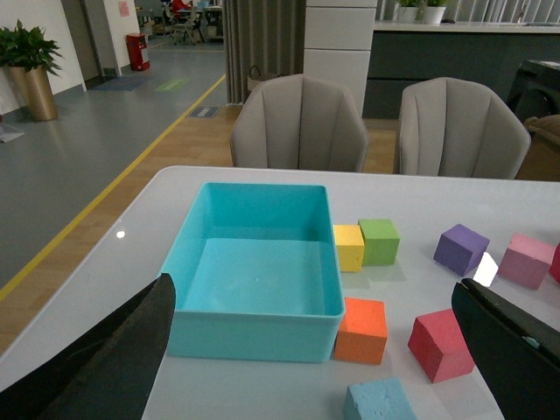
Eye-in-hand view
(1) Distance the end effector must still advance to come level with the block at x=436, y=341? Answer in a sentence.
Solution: Along the gripper's pointing direction, the block at x=436, y=341 lies ahead of the fingertips by 205mm.
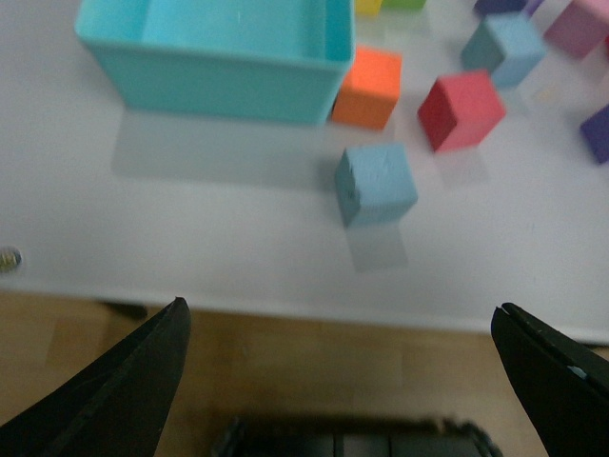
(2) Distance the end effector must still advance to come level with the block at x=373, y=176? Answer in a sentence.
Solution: Along the gripper's pointing direction, the block at x=373, y=176 lies ahead of the fingertips by 242mm.
